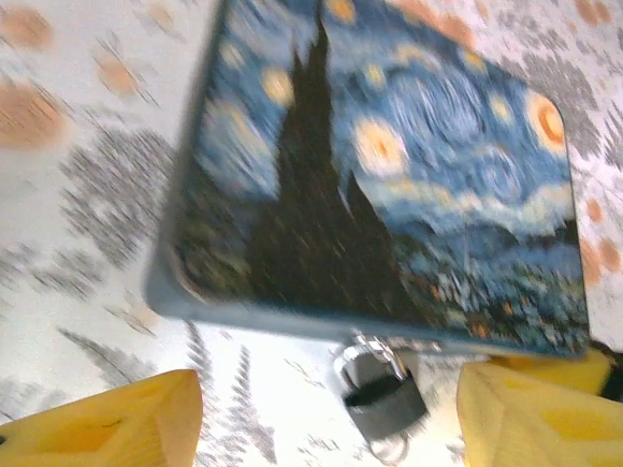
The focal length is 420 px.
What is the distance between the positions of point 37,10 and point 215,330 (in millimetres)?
152

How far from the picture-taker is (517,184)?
17.4cm

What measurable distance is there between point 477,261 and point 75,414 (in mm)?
130

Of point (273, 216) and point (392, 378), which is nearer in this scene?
point (273, 216)

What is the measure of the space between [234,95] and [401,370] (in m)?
0.135

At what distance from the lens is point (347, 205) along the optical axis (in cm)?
13.0

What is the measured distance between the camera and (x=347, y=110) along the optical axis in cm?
13.9

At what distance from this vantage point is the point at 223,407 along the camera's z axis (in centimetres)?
16.9

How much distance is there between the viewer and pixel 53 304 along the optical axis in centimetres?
15.1

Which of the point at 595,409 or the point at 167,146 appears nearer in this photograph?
the point at 595,409

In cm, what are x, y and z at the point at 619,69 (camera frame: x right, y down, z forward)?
(33.8, -18.1, 44.7)

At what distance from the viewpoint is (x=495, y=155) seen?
0.172 m

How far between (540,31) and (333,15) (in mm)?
331

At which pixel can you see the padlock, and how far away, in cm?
(381,400), 17.8 cm

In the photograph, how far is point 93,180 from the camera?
0.168 m

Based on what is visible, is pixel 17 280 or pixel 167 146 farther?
pixel 167 146

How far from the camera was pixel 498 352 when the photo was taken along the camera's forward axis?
14.9 cm

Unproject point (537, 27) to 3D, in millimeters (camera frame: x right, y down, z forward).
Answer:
(211, -193, 382)
